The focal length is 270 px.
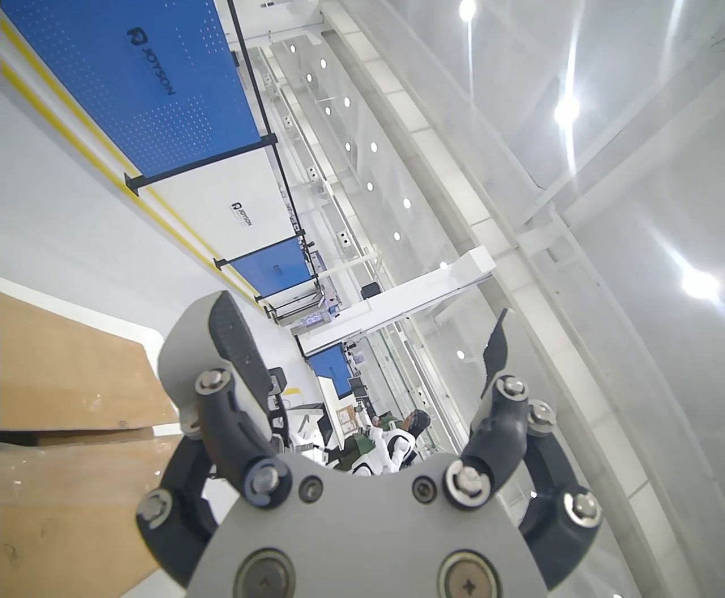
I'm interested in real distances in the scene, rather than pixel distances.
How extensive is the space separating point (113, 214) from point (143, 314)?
705 millimetres

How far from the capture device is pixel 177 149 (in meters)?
1.89

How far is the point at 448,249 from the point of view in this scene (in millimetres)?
6272

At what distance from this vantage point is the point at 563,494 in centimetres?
6.5

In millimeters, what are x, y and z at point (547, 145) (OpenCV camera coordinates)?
(2856, -2470, 4174)

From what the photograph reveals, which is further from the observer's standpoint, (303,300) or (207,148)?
(303,300)

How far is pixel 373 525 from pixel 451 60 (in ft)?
23.09

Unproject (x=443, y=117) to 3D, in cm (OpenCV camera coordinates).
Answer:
(161.5, -393.4, 572.6)

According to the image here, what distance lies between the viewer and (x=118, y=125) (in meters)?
1.59

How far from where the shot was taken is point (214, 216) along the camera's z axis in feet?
8.49

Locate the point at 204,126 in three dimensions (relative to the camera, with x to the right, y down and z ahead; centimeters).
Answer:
(-115.2, -121.0, 182.1)

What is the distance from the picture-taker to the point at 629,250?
366.5cm

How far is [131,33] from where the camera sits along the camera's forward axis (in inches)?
48.77

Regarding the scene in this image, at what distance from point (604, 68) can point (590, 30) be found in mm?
526

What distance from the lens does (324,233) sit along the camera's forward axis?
269.85 inches

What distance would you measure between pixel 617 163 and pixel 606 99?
85.1cm

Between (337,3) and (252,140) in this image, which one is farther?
(337,3)

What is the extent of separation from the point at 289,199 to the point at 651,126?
4.45 m

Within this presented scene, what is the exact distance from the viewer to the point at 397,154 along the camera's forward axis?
6.68 m

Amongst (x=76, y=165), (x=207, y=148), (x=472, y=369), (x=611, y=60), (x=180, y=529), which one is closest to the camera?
(x=180, y=529)

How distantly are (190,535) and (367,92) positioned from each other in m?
8.71

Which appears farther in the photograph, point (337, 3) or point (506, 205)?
point (337, 3)

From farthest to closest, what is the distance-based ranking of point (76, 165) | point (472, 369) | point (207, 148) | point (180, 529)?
point (472, 369) → point (207, 148) → point (76, 165) → point (180, 529)
